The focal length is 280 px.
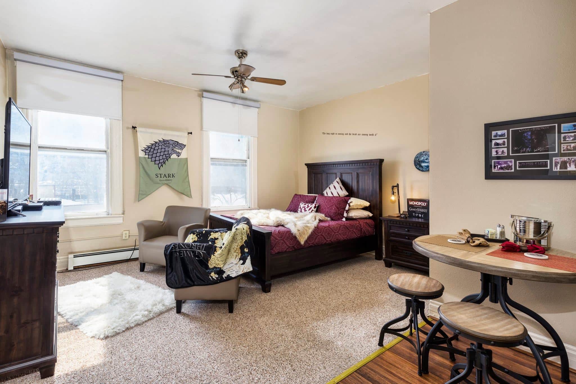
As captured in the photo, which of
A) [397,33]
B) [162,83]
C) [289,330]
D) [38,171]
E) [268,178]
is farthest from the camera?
[268,178]

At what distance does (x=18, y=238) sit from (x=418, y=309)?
2.50 metres

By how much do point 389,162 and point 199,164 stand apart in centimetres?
320

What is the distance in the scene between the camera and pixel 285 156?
5.91m

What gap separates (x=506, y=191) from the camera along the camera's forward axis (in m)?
2.13

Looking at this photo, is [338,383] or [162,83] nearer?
[338,383]

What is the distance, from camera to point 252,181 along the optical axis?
5406mm

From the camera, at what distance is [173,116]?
452 cm

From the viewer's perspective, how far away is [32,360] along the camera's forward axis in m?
1.62

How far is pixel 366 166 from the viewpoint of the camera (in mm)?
4559

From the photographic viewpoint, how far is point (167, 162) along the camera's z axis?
14.5 feet

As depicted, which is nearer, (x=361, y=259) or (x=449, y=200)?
(x=449, y=200)

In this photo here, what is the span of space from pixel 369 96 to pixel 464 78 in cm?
249

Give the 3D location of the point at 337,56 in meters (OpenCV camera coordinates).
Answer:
(0.62, -1.70, 3.47)

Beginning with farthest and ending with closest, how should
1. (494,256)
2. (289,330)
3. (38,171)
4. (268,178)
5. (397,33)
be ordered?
(268,178)
(38,171)
(397,33)
(289,330)
(494,256)

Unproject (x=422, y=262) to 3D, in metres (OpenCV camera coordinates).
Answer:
(1.72, 0.90, 3.53)

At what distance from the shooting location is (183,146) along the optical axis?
4.57 m

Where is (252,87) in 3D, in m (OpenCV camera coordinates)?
(-0.60, -1.75, 4.65)

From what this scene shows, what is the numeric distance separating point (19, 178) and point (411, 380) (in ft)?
11.7

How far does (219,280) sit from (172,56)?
2.83m

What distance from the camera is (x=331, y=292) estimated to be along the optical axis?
9.93 ft

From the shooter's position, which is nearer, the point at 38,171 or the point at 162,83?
the point at 38,171

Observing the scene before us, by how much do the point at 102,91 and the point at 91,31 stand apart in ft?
3.69
